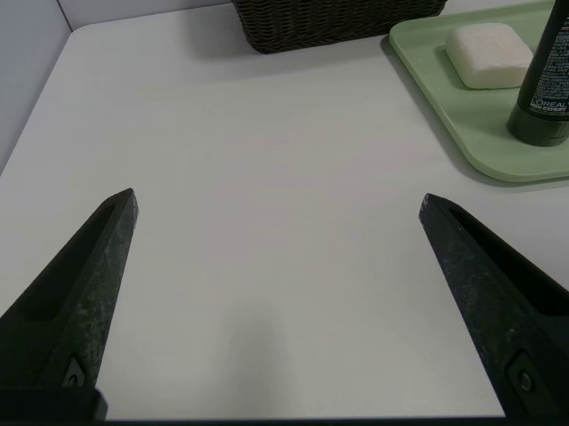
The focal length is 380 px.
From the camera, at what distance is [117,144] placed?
37.4cm

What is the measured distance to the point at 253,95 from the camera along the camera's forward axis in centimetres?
41.3

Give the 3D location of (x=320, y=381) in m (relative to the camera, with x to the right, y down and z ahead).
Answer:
(0.021, 0.098, 0.222)

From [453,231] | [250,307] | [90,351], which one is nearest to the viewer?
[90,351]

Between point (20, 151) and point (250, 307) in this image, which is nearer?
point (250, 307)

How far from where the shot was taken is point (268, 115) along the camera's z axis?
1.275ft

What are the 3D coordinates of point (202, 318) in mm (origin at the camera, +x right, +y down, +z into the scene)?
(-55, 70, 250)

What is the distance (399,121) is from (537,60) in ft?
0.362

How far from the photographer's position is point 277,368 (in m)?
0.227

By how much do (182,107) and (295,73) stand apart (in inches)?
5.25

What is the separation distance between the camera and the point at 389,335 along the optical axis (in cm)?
23.8

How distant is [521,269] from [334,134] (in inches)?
11.26

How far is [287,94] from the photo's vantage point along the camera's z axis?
409 millimetres

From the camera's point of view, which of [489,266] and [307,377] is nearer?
[489,266]

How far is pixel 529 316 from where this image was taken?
0.257 ft

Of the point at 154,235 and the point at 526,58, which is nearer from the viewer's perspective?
the point at 154,235

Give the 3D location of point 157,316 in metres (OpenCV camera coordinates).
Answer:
(-0.086, 0.070, 0.252)

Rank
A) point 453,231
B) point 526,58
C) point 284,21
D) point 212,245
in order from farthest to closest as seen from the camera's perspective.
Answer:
point 284,21 > point 526,58 > point 212,245 > point 453,231

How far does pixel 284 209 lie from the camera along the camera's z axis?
1.008 ft

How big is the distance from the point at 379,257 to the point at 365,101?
0.187 metres

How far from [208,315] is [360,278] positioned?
10.6 cm

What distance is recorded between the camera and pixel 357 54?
45.3 cm

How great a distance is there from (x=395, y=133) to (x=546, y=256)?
15.5cm
